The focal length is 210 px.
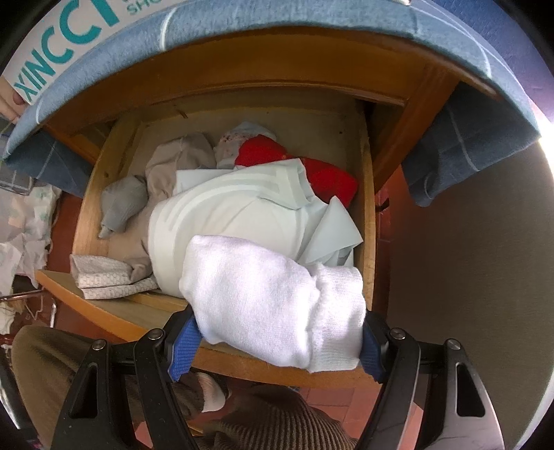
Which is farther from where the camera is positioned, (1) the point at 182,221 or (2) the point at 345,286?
(1) the point at 182,221

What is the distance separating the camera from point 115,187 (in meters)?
0.24

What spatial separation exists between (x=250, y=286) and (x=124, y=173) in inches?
12.71

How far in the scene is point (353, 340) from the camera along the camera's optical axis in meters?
0.09

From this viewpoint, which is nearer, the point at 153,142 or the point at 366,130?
the point at 366,130

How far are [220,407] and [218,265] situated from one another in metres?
0.46

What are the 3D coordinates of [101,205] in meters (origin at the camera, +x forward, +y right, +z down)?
(0.232, -0.250, -0.043)

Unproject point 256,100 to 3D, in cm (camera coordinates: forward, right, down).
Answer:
(30.2, -2.9, -22.4)

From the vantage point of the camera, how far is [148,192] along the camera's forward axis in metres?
0.26

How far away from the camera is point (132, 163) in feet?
0.96

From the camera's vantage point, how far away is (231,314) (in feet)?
0.30

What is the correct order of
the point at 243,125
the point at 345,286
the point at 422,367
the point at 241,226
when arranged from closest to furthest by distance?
the point at 422,367 < the point at 345,286 < the point at 241,226 < the point at 243,125

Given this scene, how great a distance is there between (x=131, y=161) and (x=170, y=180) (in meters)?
0.11

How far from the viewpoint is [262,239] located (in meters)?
0.17

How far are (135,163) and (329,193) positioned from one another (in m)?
0.32

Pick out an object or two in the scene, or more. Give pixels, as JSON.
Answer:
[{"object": "drawer", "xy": [367, 221]}]

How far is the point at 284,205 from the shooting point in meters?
0.18

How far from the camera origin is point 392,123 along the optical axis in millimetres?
164
